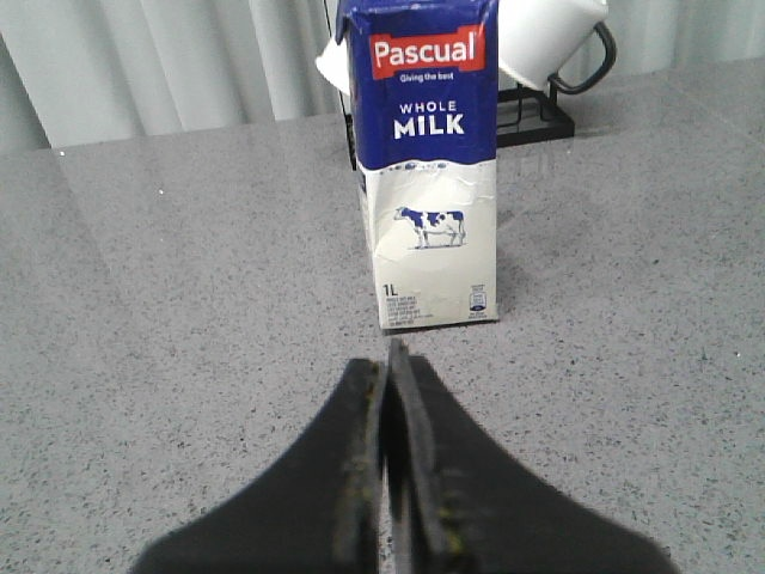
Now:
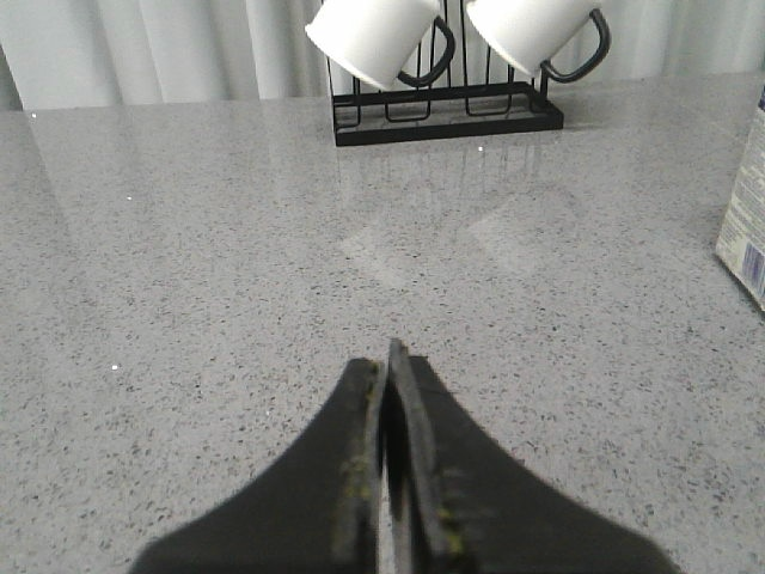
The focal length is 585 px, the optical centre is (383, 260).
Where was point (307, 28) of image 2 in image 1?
[317, 59]
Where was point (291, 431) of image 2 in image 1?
hidden
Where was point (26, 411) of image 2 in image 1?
[90, 472]
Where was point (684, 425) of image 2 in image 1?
[698, 461]
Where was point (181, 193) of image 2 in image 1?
[208, 231]
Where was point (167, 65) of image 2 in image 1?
[184, 95]
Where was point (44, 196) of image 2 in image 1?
[81, 242]
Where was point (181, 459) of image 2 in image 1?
hidden
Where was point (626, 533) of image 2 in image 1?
on the gripper
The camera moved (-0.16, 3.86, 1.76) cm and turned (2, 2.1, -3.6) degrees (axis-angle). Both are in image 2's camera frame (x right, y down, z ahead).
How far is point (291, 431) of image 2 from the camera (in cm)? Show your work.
In image 1: hidden, so can't triangulate
Depth by eye ≈ 26.1 cm
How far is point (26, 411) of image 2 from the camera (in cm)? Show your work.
In image 1: (90, 472)
Lens distortion: small
Without the rotation = (90, 472) rotated by (-2, -2.1, 3.6) degrees = (45, 480)
Disparity in y = 480 - 411 = 69 px
Pixels from centre = 480 - 260 = 220 px
Depth = (focal length · move down - pixels from centre · move ahead) / disparity = (585 · 3.86 - 220 · 1.76) / 69 = (2258.1 - 387.2) / 69 = 1870.9 / 69 = 27.1 cm
